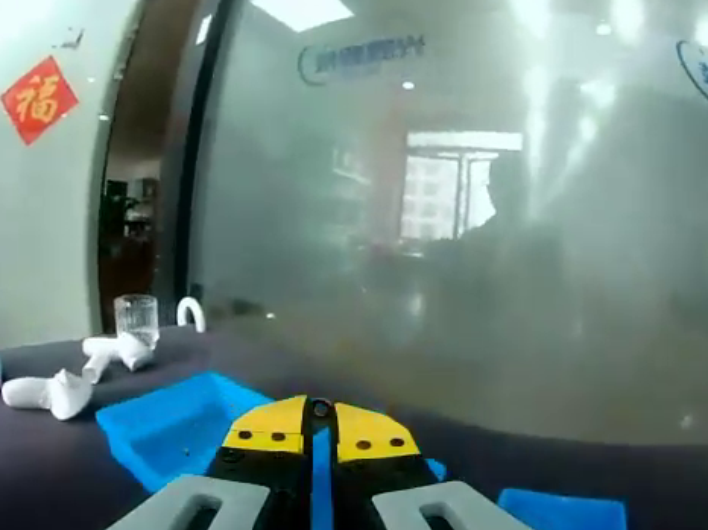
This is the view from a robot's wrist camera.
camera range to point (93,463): 18.8 cm.
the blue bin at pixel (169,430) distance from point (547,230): 48.9 cm.
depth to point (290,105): 51.9 cm.
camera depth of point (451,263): 40.8 cm.
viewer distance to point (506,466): 28.6 cm.
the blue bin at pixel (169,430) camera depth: 27.1 cm.
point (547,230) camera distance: 34.2 cm.
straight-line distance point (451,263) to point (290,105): 38.7 cm.
